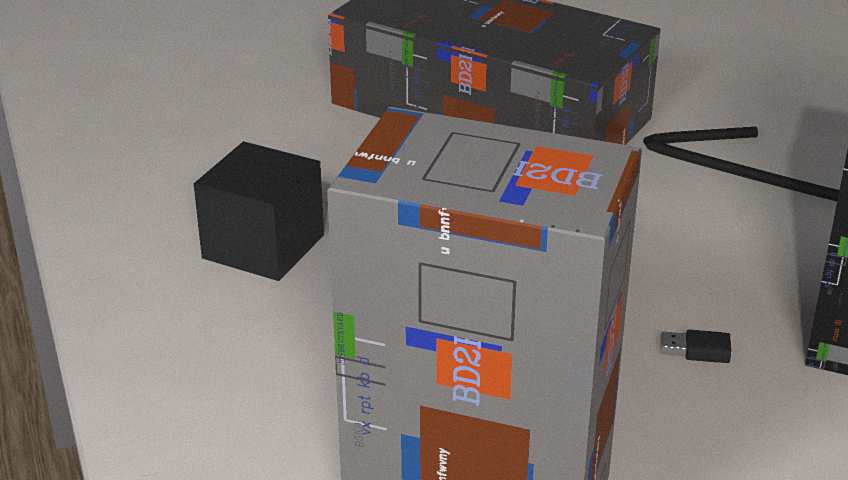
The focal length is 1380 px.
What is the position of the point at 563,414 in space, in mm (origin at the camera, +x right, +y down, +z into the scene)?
(51, 64, 507)

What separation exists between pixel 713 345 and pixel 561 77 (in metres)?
0.192

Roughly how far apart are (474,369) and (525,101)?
1.052ft

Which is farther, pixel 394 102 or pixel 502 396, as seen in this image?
pixel 394 102

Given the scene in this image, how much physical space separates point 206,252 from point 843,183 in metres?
0.328

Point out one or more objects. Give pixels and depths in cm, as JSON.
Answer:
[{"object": "box", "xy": [479, 300], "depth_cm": 49.1}]

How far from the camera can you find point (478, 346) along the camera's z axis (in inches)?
19.80

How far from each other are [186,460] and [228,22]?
450 mm

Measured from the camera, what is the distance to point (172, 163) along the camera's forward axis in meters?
0.823

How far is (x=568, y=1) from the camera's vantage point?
39.84 inches

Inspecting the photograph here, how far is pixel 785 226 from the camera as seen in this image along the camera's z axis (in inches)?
30.18

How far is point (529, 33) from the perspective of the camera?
824 millimetres

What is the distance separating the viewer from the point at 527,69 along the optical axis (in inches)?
31.06

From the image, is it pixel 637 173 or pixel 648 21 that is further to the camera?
pixel 648 21

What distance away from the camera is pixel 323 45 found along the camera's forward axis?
0.953 metres

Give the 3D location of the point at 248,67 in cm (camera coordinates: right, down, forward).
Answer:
(-11.7, -11.5, 92.6)

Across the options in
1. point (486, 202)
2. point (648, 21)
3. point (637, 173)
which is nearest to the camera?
point (486, 202)

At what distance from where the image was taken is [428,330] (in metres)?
0.507
